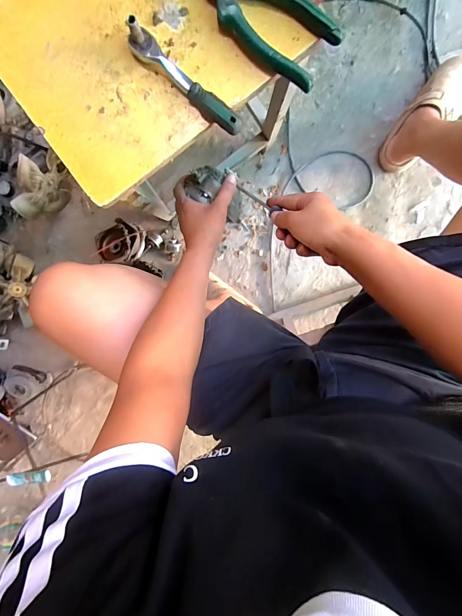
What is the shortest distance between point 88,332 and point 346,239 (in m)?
0.328

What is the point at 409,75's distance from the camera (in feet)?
2.389

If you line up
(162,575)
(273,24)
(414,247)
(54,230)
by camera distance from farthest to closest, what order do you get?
(54,230) → (414,247) → (273,24) → (162,575)

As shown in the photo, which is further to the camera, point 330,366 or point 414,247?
point 414,247

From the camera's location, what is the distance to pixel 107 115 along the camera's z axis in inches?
14.71

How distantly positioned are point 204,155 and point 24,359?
2.412ft

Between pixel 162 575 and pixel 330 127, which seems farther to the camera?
pixel 330 127

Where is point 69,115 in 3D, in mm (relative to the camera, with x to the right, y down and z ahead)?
(-185, -220, 373)

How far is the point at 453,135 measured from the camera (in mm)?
508

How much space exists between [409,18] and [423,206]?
1.305 ft

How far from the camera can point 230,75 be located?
1.202 feet

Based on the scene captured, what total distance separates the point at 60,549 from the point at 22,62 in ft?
1.498

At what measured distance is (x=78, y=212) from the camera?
0.818 metres

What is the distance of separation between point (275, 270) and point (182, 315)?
1.516 feet

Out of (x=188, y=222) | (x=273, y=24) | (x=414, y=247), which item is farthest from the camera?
(x=188, y=222)

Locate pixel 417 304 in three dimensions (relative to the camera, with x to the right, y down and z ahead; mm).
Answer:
(179, -3, 312)

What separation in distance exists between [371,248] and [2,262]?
33.40 inches

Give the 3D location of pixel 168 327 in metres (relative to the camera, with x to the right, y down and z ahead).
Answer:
(-0.073, 0.022, 0.386)

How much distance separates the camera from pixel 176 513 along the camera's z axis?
0.191 m

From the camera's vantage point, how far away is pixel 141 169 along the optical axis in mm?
385

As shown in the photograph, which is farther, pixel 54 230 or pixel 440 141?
pixel 54 230

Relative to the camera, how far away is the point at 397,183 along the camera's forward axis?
0.771 m

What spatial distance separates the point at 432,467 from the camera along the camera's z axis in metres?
0.182
